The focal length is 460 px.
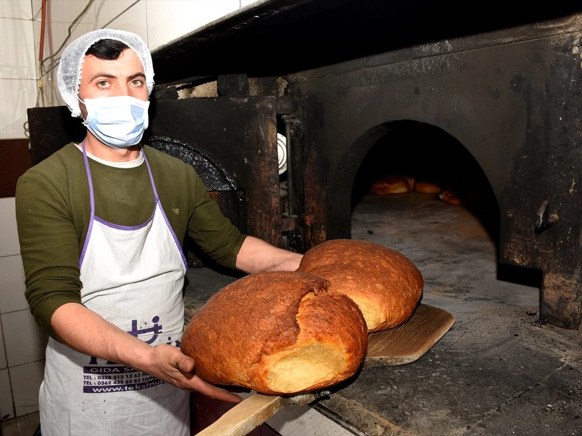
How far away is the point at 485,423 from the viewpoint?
3.17 ft

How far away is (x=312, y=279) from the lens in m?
1.09

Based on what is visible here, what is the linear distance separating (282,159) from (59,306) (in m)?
1.16

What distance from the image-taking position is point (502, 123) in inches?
54.2

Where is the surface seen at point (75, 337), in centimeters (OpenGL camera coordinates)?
(-56, -31, -118)

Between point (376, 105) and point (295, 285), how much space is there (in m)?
0.93

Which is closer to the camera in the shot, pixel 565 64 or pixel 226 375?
pixel 226 375

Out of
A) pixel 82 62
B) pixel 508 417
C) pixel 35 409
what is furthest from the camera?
pixel 35 409

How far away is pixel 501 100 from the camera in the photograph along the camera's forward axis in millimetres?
1369

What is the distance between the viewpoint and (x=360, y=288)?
1178mm

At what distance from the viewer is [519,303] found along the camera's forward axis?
1.62 m

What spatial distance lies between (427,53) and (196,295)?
4.23 ft

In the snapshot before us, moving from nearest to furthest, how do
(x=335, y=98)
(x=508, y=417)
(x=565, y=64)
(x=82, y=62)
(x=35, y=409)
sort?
1. (x=508, y=417)
2. (x=565, y=64)
3. (x=82, y=62)
4. (x=335, y=98)
5. (x=35, y=409)

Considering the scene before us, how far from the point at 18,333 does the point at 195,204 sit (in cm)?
291

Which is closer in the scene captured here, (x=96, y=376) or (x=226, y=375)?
(x=226, y=375)

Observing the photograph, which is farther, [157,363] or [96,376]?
[96,376]

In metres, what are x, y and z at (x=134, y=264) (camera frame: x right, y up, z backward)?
(-0.53, -0.16, -1.56)

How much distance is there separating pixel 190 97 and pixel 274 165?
616mm

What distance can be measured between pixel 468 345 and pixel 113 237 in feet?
3.72

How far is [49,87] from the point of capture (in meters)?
3.46

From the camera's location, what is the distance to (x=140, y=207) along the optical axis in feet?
5.10

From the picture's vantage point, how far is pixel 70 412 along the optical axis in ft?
5.16

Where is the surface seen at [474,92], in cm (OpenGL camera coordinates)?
(56, 38, -143)
